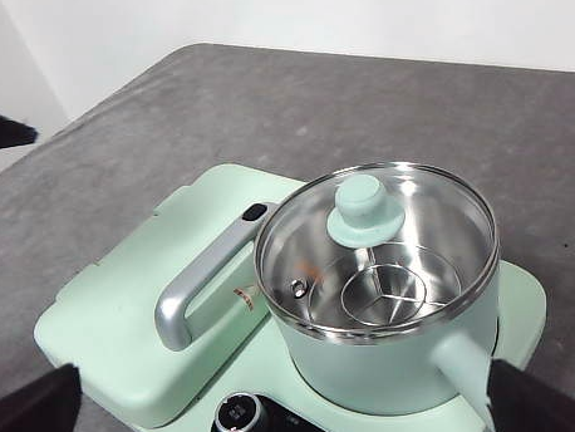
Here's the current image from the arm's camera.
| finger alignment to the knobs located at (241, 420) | Left by 3 centimetres, then down by 17 centimetres. |
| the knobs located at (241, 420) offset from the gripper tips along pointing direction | 20 centimetres. |
